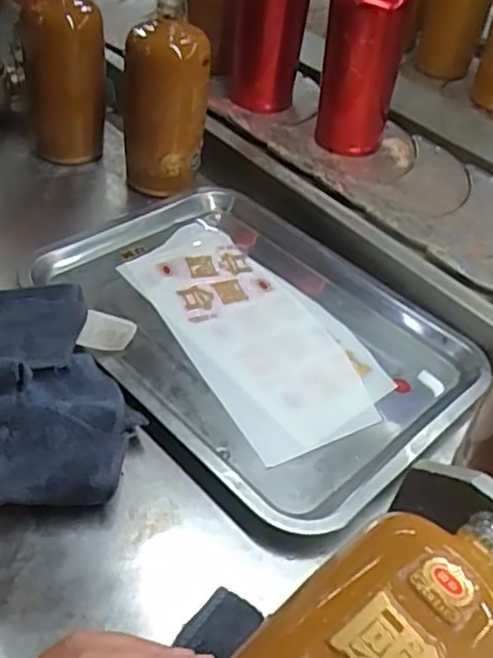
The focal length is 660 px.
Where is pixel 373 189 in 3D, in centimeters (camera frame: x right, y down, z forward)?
(13.8, -15.1, 71.6)

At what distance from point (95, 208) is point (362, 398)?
0.352 m

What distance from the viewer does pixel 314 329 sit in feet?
1.920

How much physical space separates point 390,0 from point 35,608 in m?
0.643

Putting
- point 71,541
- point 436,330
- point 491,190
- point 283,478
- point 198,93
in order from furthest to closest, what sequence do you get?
1. point 491,190
2. point 198,93
3. point 436,330
4. point 283,478
5. point 71,541

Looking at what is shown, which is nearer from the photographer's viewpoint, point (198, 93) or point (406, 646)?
point (406, 646)

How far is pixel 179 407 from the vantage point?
0.488 metres

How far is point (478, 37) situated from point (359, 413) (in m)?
0.715

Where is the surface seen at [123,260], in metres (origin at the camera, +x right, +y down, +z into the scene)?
(-0.117, -0.065, 0.622)

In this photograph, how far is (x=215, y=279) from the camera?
61.5cm

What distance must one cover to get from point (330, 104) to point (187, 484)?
504 mm

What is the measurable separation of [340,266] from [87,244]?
0.245 meters

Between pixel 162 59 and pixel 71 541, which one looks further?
pixel 162 59

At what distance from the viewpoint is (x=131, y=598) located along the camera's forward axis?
38.8 cm

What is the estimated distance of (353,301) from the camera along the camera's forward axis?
24.62 inches

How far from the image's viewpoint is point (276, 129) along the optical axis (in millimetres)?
820

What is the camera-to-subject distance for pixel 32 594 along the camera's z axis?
384mm

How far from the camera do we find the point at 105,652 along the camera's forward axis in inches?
10.90

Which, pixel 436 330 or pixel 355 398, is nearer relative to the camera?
pixel 355 398

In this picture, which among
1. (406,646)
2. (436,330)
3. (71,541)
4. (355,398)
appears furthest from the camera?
(436,330)

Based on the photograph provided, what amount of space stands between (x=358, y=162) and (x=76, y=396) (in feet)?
1.525

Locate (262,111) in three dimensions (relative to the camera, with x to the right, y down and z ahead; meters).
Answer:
(0.021, -0.283, 0.851)

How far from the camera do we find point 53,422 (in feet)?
1.381
